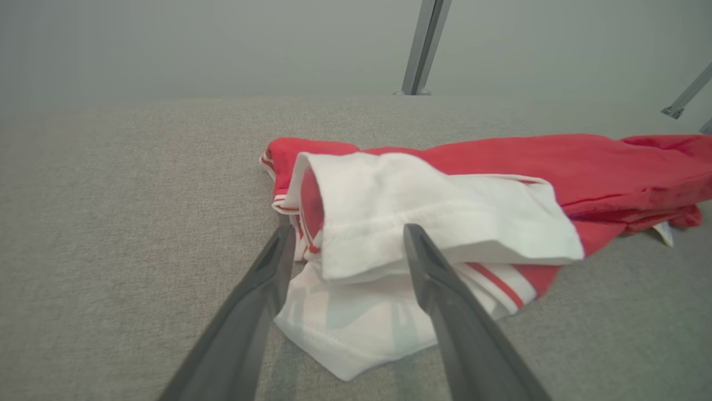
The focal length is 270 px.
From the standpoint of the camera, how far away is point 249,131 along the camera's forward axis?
25.6 cm

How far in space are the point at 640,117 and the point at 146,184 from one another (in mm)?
661

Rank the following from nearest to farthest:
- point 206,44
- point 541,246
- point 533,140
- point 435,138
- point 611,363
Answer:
point 541,246 → point 611,363 → point 533,140 → point 435,138 → point 206,44

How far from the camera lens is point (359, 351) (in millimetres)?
123

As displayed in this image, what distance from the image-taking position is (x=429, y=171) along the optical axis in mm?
116

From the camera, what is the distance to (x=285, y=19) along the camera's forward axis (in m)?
0.49

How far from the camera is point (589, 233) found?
0.16 metres

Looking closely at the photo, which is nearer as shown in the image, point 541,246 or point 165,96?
point 541,246

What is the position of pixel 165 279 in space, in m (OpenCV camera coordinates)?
(-0.106, 0.036, 0.149)

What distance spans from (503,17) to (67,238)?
0.80m

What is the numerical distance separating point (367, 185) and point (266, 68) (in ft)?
1.83

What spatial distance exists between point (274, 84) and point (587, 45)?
786 mm

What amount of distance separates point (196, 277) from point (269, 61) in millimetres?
527

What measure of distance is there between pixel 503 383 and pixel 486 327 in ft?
0.04

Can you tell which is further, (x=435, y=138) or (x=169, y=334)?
(x=435, y=138)

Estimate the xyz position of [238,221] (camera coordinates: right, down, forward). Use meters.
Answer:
(-0.077, 0.005, 0.179)

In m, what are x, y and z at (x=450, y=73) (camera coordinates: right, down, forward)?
(0.231, -0.347, 0.662)

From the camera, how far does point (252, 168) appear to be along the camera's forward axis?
216 millimetres

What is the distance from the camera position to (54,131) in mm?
238

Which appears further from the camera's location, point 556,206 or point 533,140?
point 533,140

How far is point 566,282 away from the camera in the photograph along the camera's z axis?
0.17 meters

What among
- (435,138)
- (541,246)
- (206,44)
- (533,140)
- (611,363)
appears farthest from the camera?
(206,44)

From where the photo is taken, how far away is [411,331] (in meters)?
0.13
